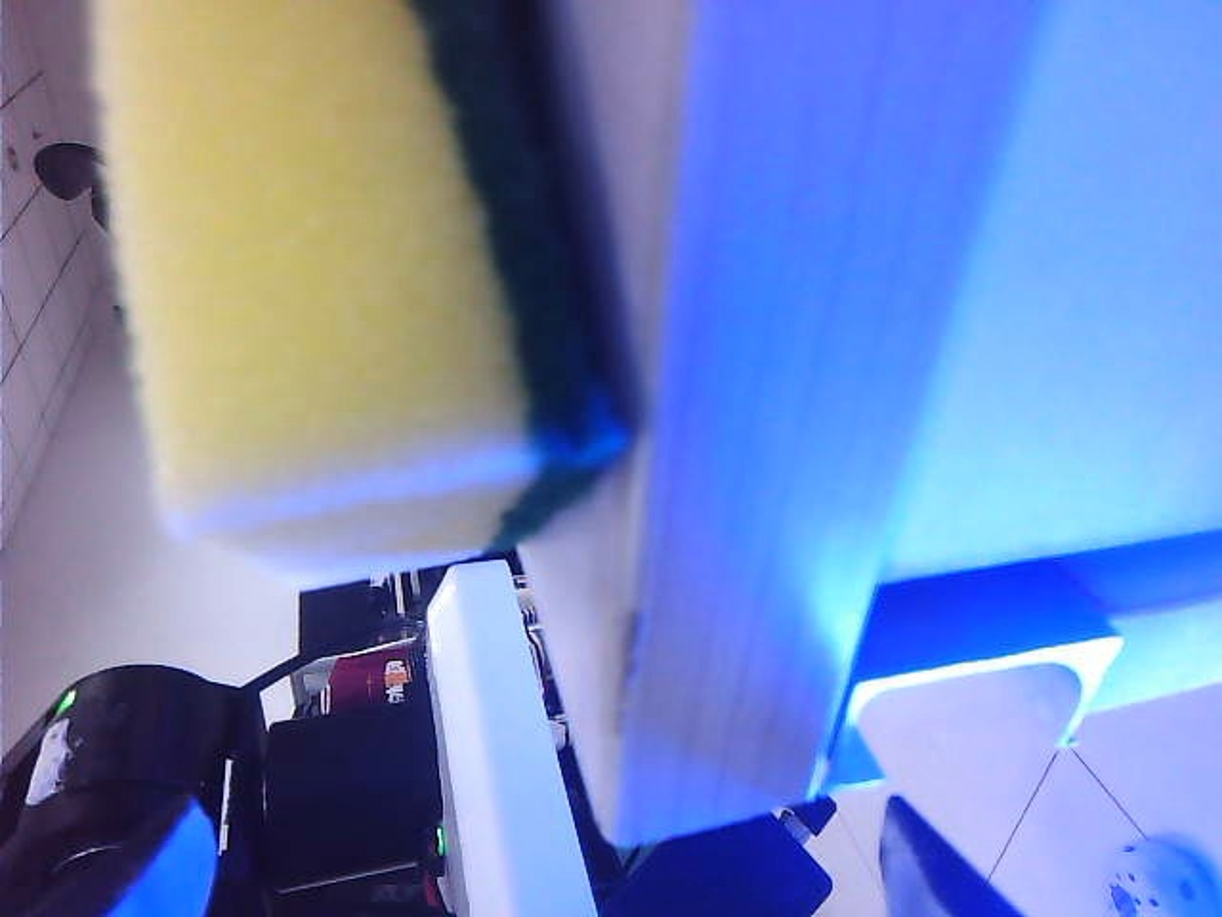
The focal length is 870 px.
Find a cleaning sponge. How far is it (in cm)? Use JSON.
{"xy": [317, 287], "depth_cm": 6.1}
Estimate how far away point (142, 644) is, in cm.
325.1
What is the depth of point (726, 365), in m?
0.062
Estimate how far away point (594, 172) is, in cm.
6.1
